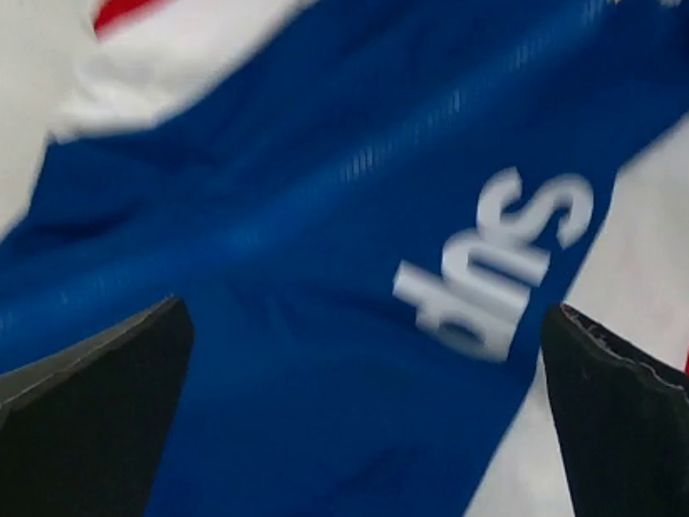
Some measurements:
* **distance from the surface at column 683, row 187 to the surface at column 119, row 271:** 226 millimeters
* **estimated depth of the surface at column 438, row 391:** 263 millimeters
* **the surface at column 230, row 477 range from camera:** 287 millimeters
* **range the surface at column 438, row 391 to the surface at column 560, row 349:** 134 millimeters
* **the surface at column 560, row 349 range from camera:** 134 millimeters
